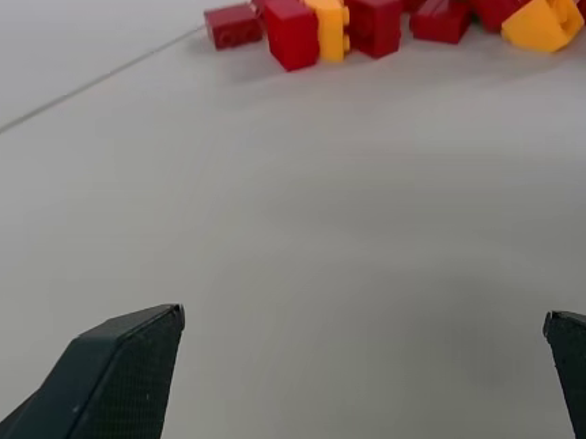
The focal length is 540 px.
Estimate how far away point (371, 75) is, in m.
0.284
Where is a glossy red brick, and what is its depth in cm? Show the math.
Location: (233, 26)
Edge pixels: (208, 32), (258, 19)
Apparent span = sqrt((258 - 208)**2 + (32 - 19)**2) = 52 px
Actual span ~ 3.1 cm
Depth = focal length * actual span / apparent span = 540 * 3.1 / 52 = 32.2 cm
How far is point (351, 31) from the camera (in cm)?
30.0
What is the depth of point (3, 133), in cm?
27.0
